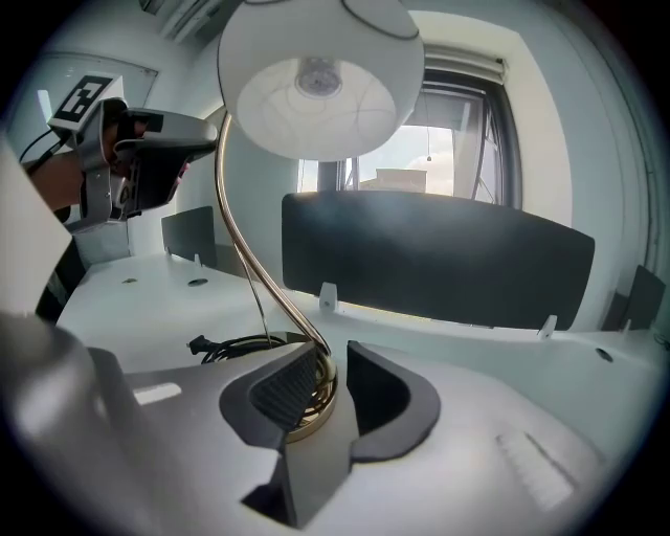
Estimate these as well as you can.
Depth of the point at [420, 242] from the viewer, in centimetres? 25.8 cm
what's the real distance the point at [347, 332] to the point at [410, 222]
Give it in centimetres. 22.8 cm
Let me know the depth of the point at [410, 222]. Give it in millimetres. 256 mm
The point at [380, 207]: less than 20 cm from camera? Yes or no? No
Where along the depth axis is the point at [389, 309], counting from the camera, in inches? 12.1 in
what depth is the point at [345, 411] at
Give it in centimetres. 13.5 cm
